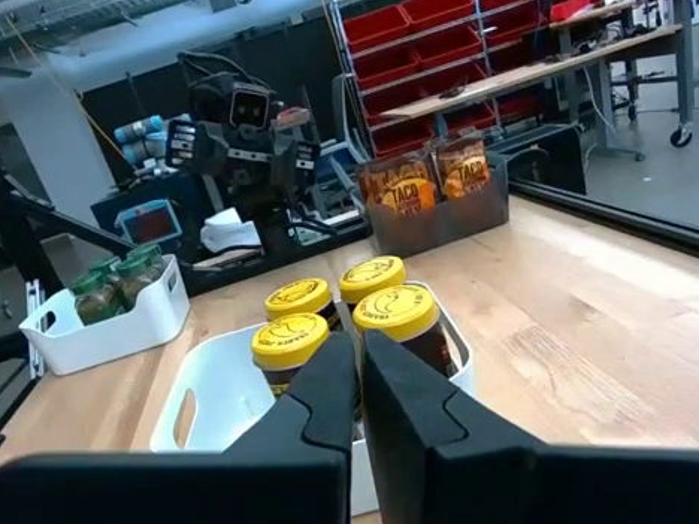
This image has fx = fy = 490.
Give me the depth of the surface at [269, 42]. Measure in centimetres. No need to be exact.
424 centimetres
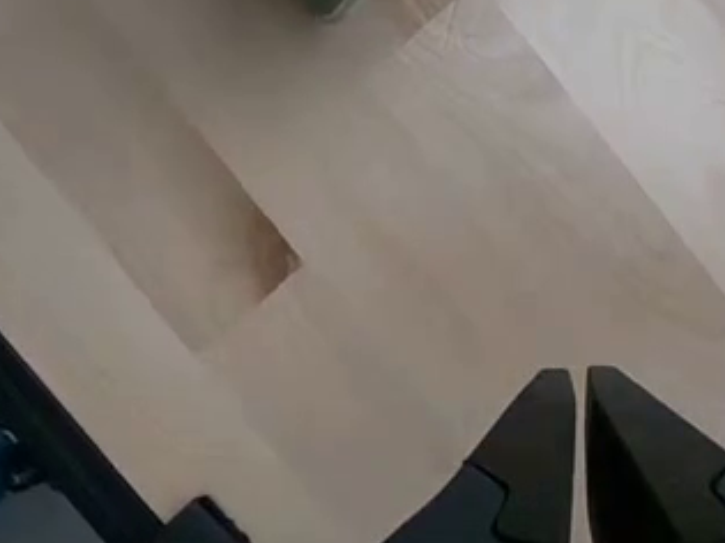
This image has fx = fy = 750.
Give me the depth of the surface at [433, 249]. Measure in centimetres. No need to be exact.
23 centimetres
